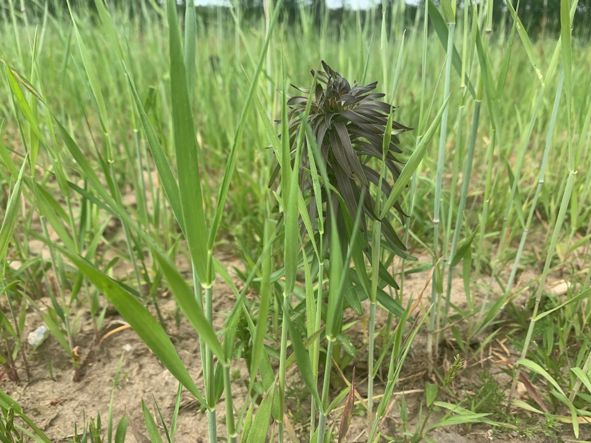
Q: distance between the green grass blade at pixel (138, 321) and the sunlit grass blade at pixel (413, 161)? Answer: 24.4 centimetres.
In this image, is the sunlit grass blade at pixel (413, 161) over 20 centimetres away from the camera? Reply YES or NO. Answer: YES.
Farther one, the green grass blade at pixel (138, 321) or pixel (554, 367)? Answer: Pixel (554, 367).
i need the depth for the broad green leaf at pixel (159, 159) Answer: 32.1 centimetres.
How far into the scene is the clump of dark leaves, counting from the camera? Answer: 41.5 centimetres.
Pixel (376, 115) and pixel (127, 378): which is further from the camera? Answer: Pixel (127, 378).
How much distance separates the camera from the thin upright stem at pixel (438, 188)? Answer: 54.1 centimetres.
